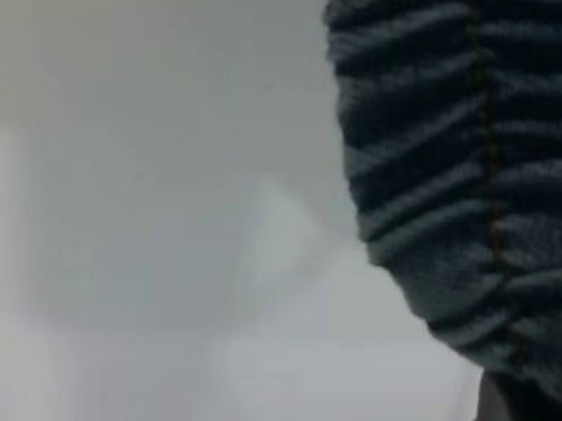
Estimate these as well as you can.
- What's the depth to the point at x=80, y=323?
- Approx. 334 mm.
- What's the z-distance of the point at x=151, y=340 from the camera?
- Approx. 341 mm.
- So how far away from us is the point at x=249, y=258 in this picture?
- Approx. 335 mm.
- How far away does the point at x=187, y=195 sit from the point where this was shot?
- Approx. 323 mm.
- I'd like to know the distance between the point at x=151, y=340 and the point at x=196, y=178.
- Approx. 71 mm.
